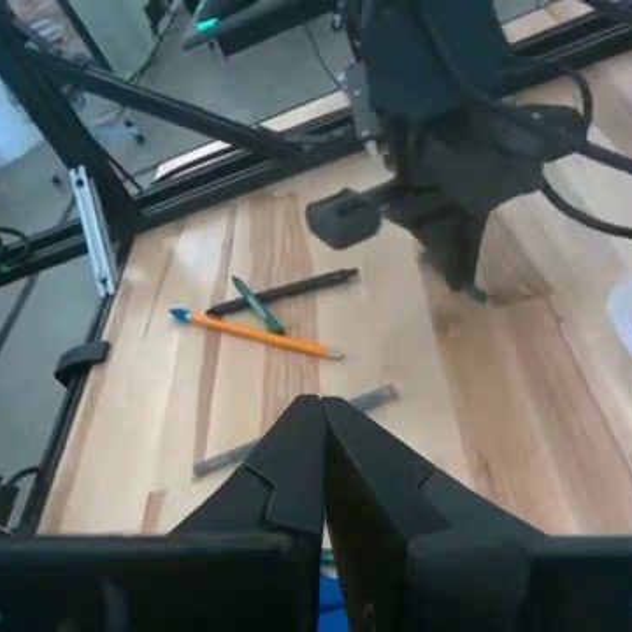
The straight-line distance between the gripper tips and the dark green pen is 39.0 cm.
